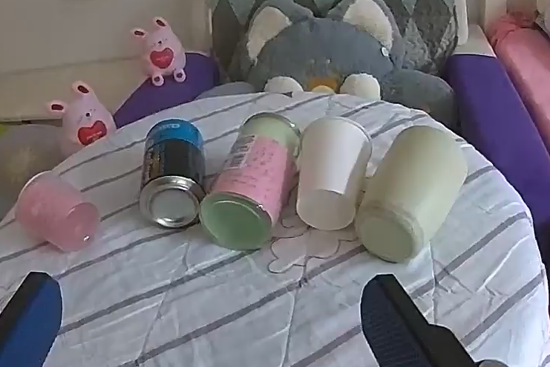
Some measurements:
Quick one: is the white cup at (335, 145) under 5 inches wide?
Yes
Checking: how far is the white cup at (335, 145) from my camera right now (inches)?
15.5 inches
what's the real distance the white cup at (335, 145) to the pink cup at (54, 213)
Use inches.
10.4 inches
